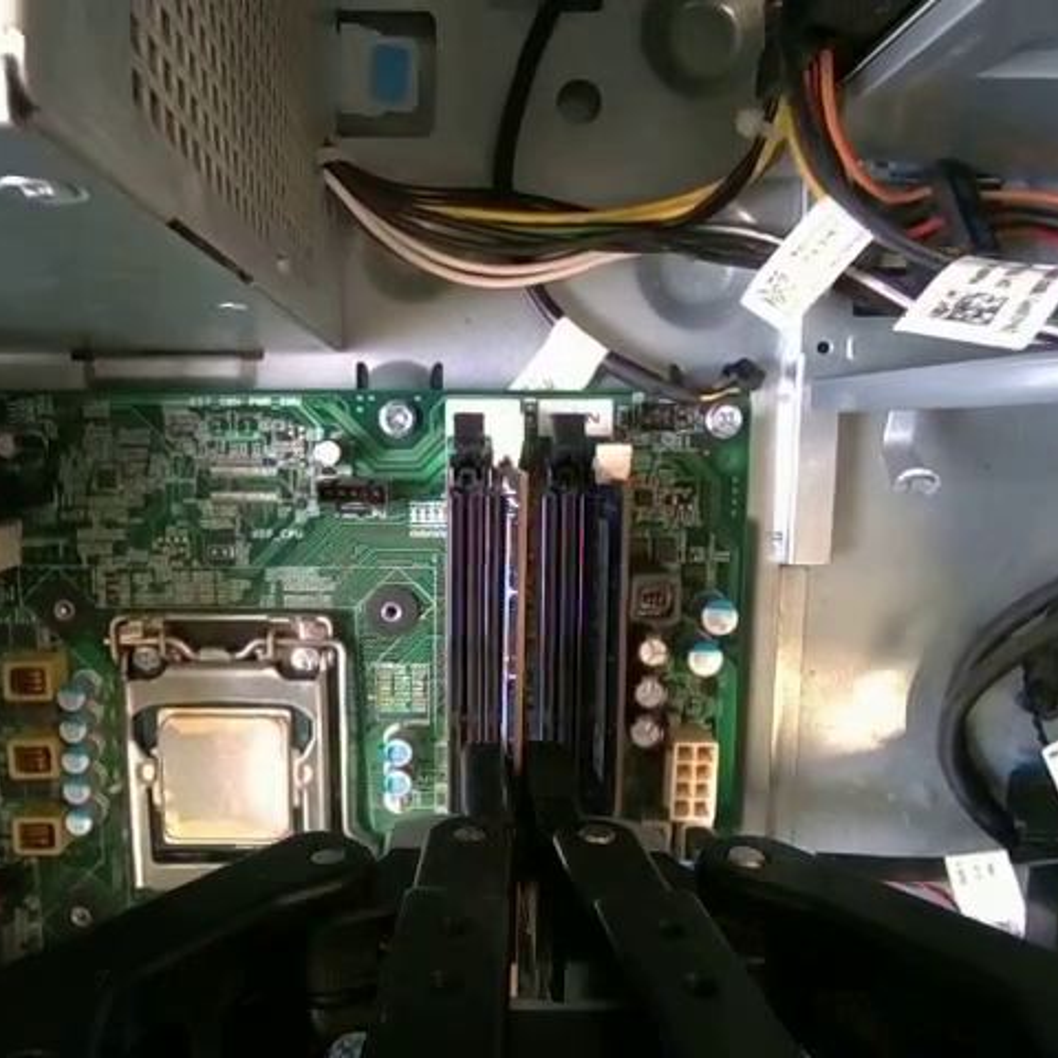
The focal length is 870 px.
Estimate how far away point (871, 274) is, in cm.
18.6
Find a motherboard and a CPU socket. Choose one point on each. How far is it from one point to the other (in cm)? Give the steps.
Motherboard: pixel (82, 649), depth ≈ 19.9 cm
CPU socket: pixel (234, 695), depth ≈ 19.7 cm
Difference across the image ≈ 3.7 cm
Depth difference = 19.9 - 19.7 = 0.2 cm
Total distance = sqrt(difference across the image^2 + depth difference^2) = sqrt(3.7^2 + 0.2^2) = 3.7 cm
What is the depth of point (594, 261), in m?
0.193
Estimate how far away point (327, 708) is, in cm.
19.8
